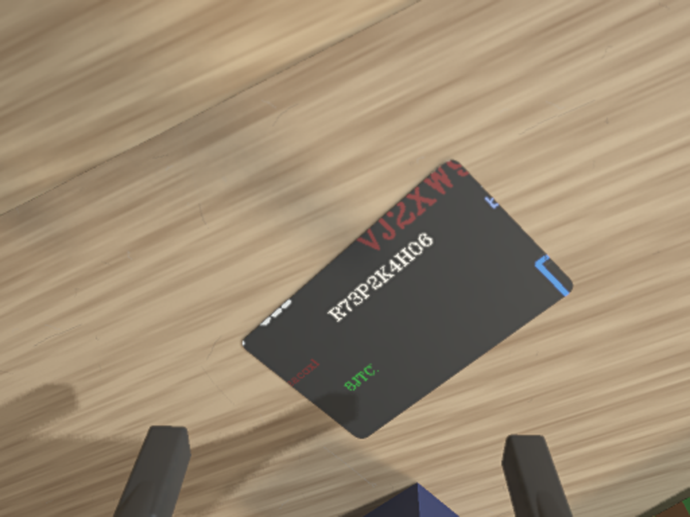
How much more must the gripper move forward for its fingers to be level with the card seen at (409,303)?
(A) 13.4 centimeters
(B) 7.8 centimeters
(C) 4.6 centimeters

C

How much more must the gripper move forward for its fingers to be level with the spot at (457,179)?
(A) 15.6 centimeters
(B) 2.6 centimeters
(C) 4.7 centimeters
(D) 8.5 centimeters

C

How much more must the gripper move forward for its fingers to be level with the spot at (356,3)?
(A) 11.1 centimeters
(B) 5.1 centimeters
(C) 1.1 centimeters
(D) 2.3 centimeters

B

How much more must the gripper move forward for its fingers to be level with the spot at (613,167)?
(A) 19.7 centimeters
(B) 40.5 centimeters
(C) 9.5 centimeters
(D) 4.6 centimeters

D

